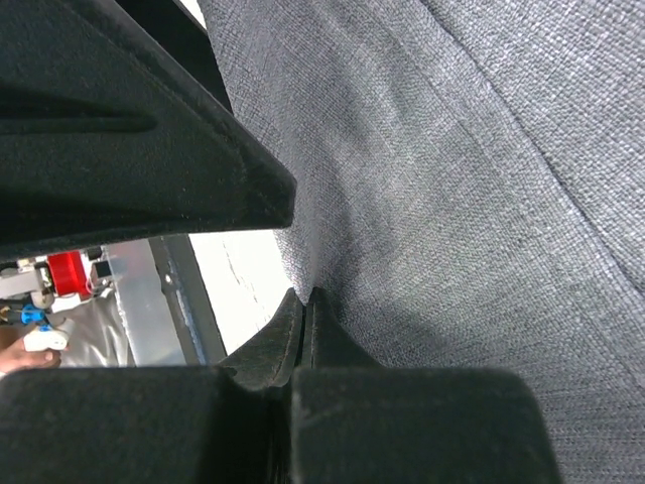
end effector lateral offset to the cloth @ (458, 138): right: 4 centimetres
